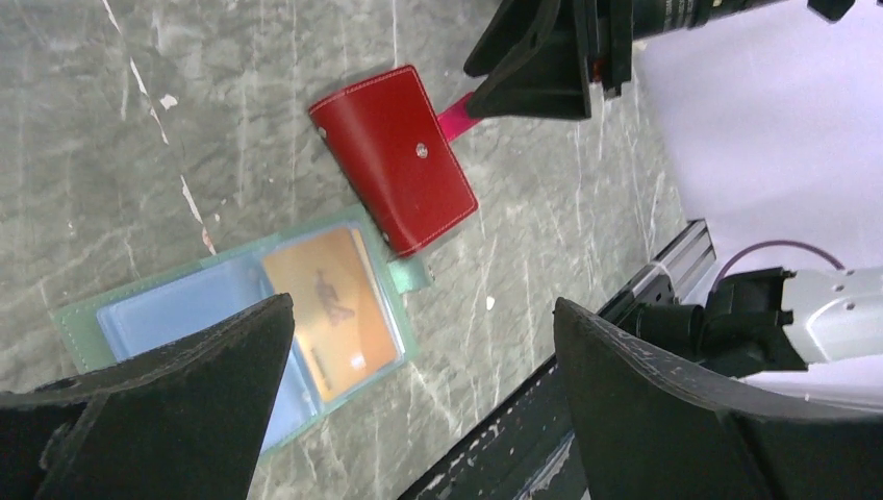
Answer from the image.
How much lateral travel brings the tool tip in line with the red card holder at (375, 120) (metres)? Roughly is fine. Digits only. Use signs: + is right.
-0.03
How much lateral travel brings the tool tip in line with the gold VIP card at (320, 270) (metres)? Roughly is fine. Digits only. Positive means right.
-0.06
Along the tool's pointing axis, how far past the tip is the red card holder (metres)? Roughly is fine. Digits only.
0.15
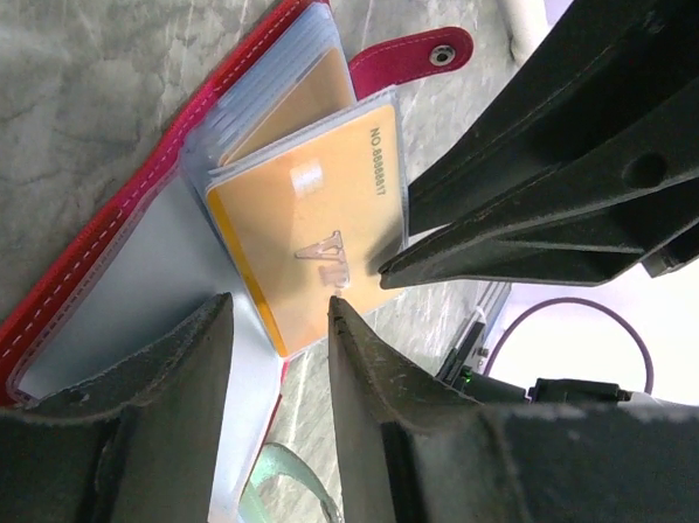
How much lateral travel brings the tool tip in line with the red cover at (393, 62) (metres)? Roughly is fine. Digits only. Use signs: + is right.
0.04
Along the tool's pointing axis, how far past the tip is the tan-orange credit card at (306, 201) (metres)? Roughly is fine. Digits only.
0.02
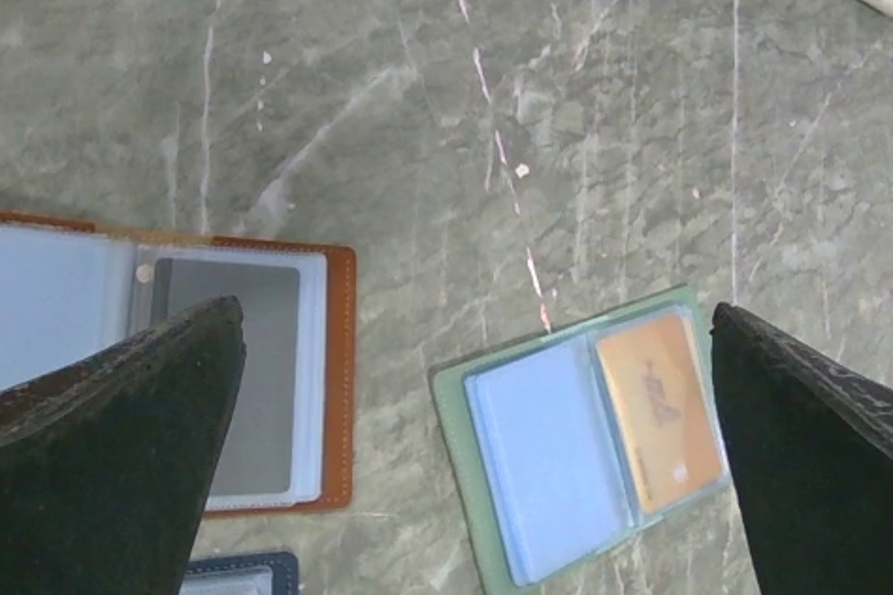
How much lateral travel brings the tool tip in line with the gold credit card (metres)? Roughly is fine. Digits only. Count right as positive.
0.08
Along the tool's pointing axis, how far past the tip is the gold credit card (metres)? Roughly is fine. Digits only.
0.13
